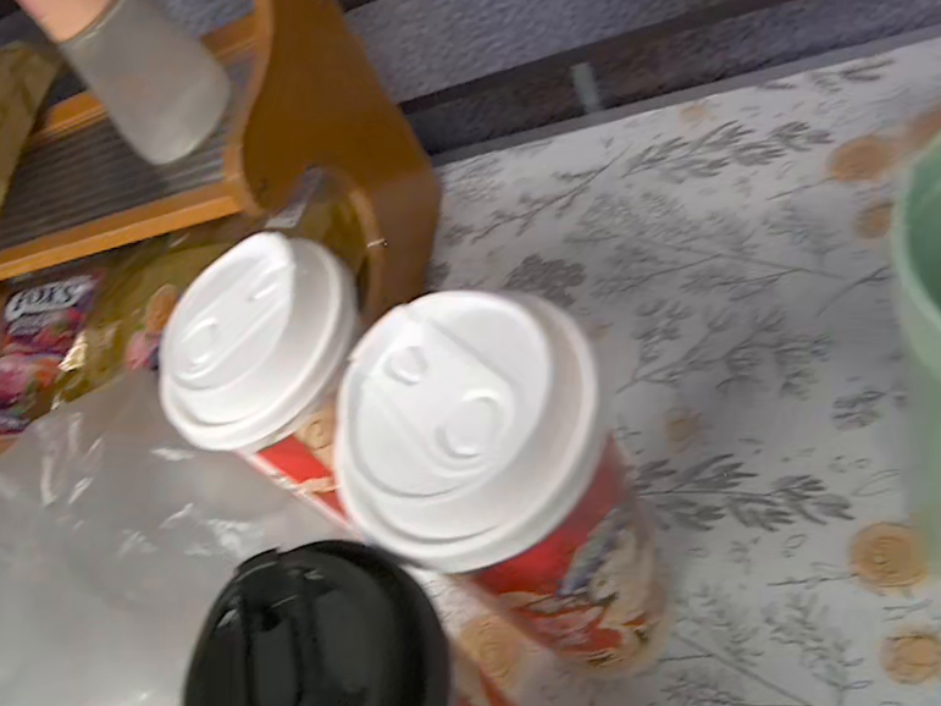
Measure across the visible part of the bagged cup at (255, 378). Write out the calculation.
Actual size ≈ 8.6 cm
Opposite edges: (249, 460), (268, 233)
Apparent size = √((268 − 249)² + (460 − 233)²) = 228 px
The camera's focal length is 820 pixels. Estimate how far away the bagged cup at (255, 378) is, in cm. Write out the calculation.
Distance = focal length × actual size / apparent size = 820 × 8.6 / 228 = 30.9 cm
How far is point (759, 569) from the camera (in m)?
0.355
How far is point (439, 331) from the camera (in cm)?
26.2
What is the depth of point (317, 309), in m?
0.310
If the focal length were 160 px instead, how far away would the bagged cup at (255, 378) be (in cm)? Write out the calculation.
Distance = focal length × actual size / apparent size = 160 × 8.6 / 228 = 6.0 cm
